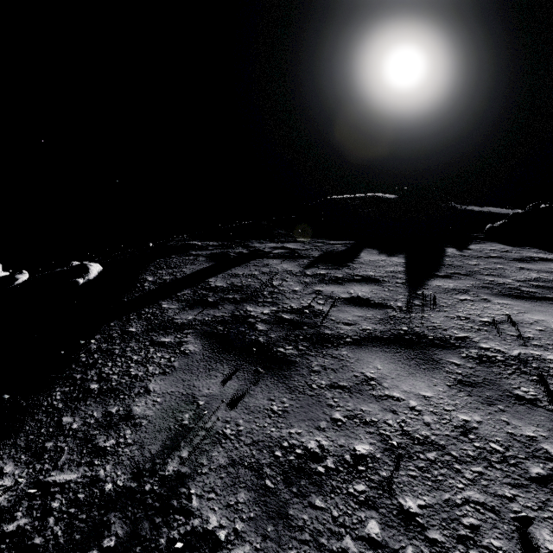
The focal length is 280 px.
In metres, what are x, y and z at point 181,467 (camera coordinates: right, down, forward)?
(-0.56, 1.12, 1.62)

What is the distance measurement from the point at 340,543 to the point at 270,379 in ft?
4.07

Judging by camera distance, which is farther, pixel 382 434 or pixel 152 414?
pixel 152 414

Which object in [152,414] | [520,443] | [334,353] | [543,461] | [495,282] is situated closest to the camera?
[543,461]

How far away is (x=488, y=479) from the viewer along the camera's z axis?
143 centimetres

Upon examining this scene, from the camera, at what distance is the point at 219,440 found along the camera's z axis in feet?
5.82

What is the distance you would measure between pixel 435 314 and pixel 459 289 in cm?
120

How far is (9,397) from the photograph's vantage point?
8.05 ft

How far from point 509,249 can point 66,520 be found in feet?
29.8

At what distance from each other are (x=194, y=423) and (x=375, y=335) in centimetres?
203

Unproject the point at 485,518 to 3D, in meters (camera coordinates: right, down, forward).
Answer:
(0.95, 1.10, 1.25)

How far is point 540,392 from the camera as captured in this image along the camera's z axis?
202cm

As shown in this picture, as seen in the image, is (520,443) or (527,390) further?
(527,390)

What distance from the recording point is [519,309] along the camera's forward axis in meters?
3.45

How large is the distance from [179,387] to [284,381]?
891 millimetres

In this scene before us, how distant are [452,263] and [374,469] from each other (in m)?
5.46

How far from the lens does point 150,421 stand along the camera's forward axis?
1982 millimetres

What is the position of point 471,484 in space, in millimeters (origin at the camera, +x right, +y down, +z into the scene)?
(991, 1057, 1406)

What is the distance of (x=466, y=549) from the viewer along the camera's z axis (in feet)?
3.77

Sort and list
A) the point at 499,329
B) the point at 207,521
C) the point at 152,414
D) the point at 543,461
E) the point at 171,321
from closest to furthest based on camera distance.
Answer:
1. the point at 207,521
2. the point at 543,461
3. the point at 152,414
4. the point at 499,329
5. the point at 171,321

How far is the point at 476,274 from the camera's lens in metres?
5.01

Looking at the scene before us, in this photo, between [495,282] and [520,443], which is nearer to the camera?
[520,443]

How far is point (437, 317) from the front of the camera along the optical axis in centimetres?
338
